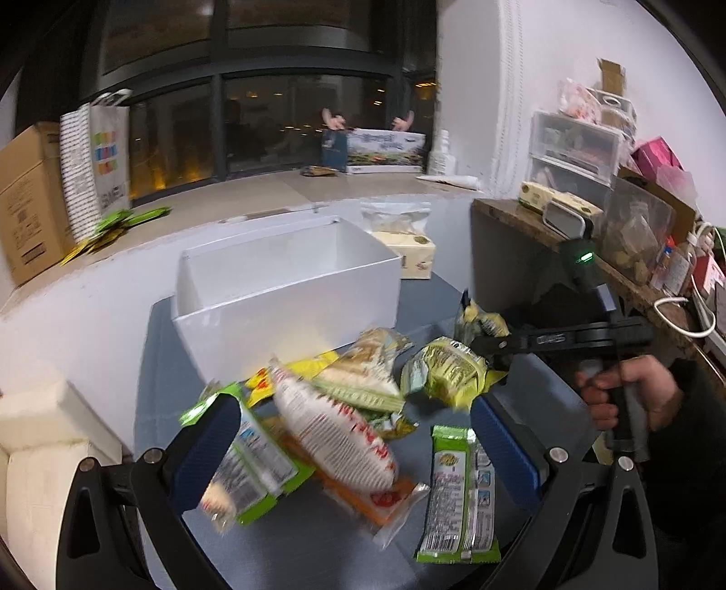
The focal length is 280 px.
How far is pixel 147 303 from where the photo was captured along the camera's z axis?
1.528 feet

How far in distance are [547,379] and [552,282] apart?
42.49 inches

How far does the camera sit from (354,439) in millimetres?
198

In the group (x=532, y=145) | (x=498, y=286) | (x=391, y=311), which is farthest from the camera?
(x=498, y=286)

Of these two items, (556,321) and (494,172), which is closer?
(494,172)

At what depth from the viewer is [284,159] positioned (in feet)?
3.052

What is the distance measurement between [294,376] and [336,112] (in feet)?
3.527

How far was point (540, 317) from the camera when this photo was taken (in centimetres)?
122.4

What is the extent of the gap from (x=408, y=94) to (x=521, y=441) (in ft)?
4.161

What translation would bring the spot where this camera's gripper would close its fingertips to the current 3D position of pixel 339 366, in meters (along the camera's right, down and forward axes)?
(-0.016, 0.011, 0.113)

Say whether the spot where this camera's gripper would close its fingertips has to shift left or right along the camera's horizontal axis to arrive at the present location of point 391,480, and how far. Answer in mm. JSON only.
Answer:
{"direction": "right", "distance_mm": 24}

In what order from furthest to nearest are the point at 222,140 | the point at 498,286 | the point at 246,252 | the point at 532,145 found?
1. the point at 498,286
2. the point at 222,140
3. the point at 532,145
4. the point at 246,252

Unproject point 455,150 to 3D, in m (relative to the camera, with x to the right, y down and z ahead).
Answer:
(0.327, -0.548, 0.776)

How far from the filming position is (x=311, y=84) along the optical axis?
0.782 m

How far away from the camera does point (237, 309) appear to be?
0.909 feet

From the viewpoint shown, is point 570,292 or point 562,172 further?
point 570,292

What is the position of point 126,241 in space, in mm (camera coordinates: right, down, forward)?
(-493, -156, 427)

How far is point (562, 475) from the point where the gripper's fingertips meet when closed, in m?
0.098

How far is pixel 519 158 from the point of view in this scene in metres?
0.674

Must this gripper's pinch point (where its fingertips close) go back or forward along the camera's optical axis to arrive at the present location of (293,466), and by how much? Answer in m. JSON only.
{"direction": "forward", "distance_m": 0.071}

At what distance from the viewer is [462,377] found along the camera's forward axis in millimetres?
224

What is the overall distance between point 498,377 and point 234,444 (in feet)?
0.863

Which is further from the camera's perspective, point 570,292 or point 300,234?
point 570,292

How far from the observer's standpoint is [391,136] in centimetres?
80.2

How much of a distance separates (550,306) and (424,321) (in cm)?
112.6

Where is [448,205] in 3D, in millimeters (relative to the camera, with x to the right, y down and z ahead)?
(244, -295, 688)

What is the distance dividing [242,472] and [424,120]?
1.194 m
